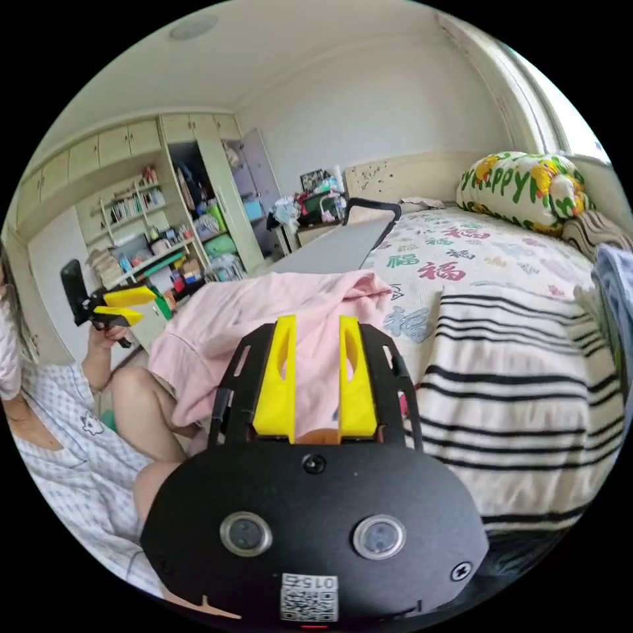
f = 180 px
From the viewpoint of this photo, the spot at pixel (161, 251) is 160.3 cm away.
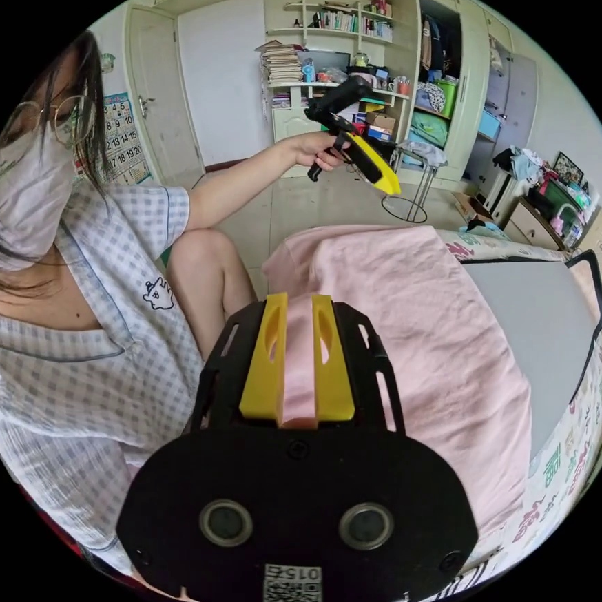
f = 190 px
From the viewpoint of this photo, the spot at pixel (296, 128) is 128.5 cm away.
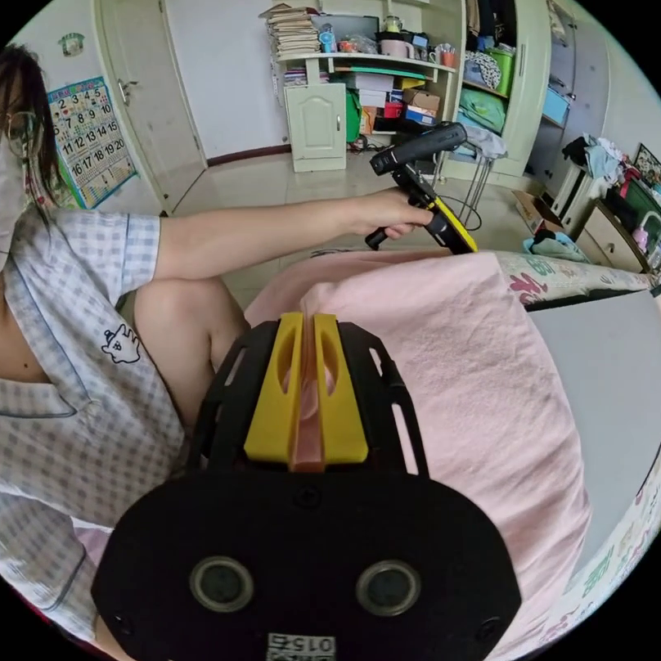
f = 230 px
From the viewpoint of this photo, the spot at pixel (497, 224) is 124.1 cm away.
